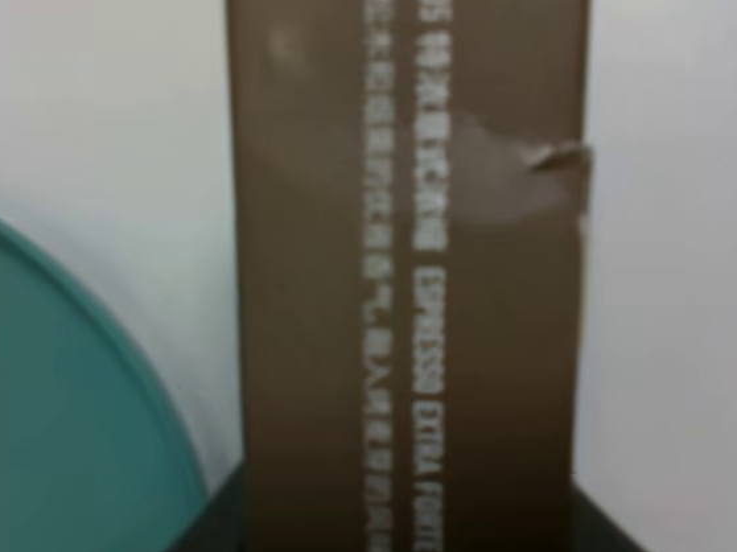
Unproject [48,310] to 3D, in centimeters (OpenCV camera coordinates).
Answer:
(-7.3, 0.8, 18.2)

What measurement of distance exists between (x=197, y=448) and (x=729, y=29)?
0.15 metres

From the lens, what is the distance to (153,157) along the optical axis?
0.613 ft

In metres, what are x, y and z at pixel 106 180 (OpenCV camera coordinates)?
(-0.061, -0.022, 0.188)

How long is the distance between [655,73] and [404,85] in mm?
127

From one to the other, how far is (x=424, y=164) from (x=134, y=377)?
0.420 ft

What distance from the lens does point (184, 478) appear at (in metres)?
0.18

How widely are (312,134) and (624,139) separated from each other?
12.6 centimetres

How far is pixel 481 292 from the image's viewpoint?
0.07 m

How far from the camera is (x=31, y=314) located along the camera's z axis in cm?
18.2

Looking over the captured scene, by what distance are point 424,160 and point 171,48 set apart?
0.13m

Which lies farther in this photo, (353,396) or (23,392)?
(23,392)

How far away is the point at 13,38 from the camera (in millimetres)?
188

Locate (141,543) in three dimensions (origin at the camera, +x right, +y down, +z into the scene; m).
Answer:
(-0.052, 0.061, 0.183)

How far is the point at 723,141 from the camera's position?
179 mm

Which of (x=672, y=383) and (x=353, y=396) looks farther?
(x=672, y=383)

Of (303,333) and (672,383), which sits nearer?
(303,333)

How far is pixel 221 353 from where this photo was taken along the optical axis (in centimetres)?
18.8

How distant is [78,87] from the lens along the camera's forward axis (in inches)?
7.38

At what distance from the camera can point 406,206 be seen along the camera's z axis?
7.3 cm
